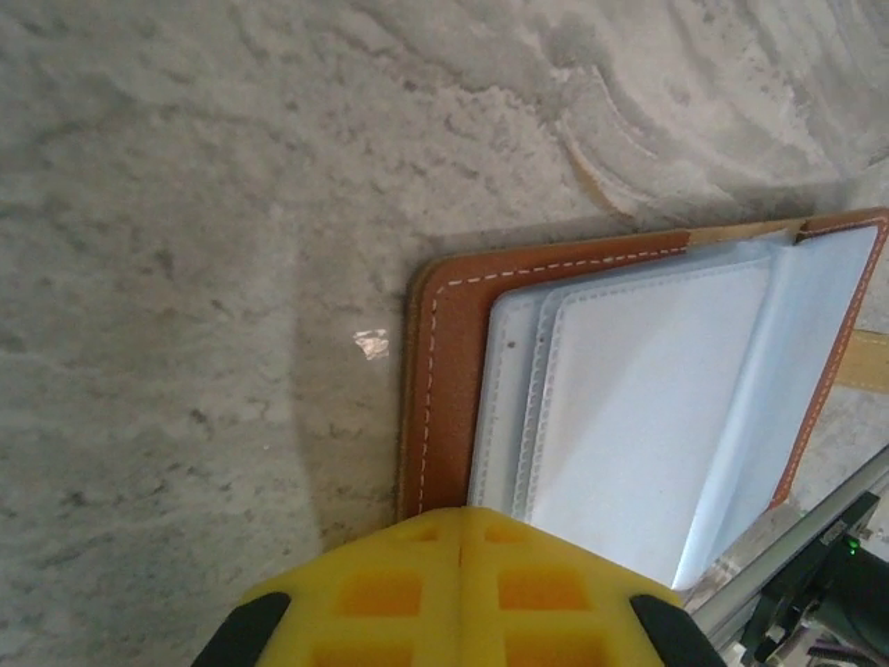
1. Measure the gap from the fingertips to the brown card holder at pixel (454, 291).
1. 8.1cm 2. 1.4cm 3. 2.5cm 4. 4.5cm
4
